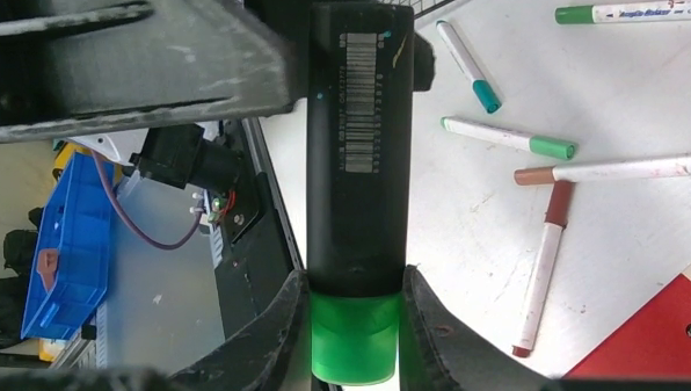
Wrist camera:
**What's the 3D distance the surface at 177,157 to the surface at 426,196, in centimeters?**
A straight line from the surface at 177,157 to the surface at 426,196 would be 32.4 cm long.

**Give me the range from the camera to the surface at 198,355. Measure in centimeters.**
Judging by eye, the surface at 198,355 is 62.2 cm from the camera.

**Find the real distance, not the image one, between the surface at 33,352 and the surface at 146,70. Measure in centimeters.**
Measured in 3D, the distance from the surface at 33,352 to the surface at 146,70 is 276.9 cm.

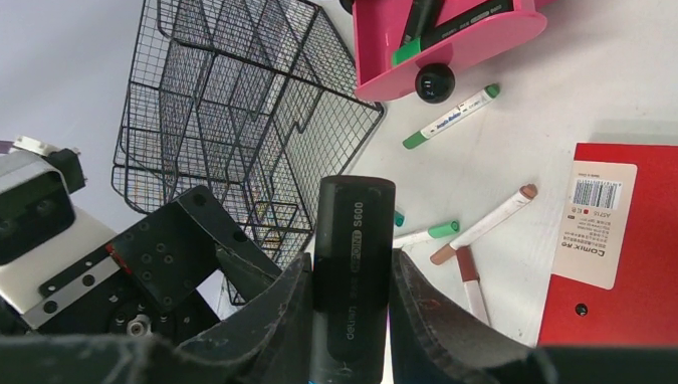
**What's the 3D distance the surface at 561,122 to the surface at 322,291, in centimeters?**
A straight line from the surface at 561,122 to the surface at 322,291 would be 26.8 cm long.

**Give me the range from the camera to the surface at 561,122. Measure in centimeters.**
Judging by eye, the surface at 561,122 is 32.2 cm from the camera.

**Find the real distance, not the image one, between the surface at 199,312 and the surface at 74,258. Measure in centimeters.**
Measured in 3D, the distance from the surface at 199,312 to the surface at 74,258 is 7.5 cm.

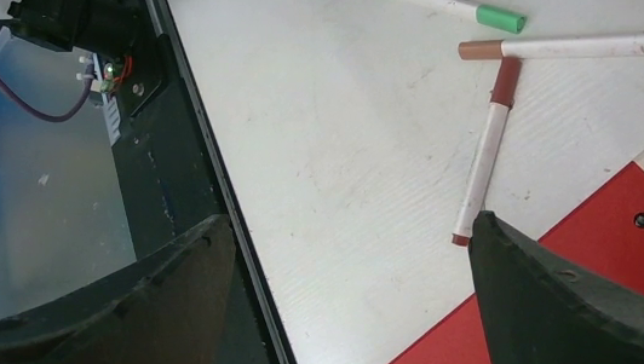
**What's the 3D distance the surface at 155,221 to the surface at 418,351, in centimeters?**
A straight line from the surface at 155,221 to the surface at 418,351 would be 31.7 cm long.

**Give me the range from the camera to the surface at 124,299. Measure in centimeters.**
Judging by eye, the surface at 124,299 is 8.8 cm from the camera.

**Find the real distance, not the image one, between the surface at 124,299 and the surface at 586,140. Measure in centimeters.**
Measured in 3D, the distance from the surface at 124,299 to the surface at 586,140 is 27.7 cm.

